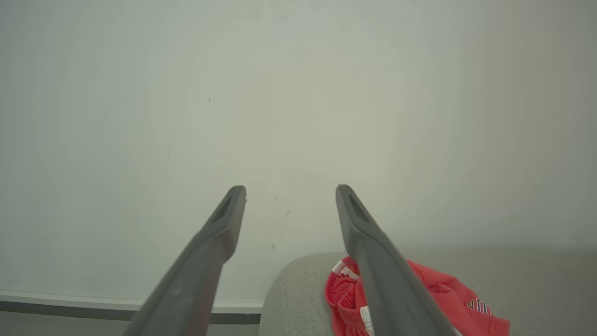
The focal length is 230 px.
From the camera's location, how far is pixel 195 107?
0.45m

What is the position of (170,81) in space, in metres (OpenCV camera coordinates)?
(-0.249, -0.204, 0.432)

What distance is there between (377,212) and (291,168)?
23.9cm

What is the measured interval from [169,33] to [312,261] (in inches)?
19.42

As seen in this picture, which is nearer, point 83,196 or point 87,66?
point 87,66

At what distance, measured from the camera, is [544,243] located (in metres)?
0.64

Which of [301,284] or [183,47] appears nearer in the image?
[301,284]

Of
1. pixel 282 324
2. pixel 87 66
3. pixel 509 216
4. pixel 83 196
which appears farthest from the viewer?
pixel 509 216

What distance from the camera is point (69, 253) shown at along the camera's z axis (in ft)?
1.70

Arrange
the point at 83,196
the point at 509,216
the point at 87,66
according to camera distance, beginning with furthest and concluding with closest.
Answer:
the point at 509,216
the point at 83,196
the point at 87,66

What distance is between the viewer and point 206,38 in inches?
16.32

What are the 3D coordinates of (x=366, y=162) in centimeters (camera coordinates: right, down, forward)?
(15.4, -5.4, 51.6)

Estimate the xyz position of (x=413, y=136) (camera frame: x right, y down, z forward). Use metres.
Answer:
(0.258, -0.113, 0.505)

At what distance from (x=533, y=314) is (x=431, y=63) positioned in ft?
1.54

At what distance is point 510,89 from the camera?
49.0 cm

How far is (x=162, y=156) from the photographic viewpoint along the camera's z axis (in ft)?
1.55

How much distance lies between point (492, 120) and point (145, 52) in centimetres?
75.3

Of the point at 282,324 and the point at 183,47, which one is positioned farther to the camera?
the point at 183,47

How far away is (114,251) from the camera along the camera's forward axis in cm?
52.7

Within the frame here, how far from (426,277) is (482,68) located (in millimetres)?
482

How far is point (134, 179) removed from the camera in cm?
48.1

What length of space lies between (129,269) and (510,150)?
0.99 metres

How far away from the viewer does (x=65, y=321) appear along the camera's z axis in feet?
1.78
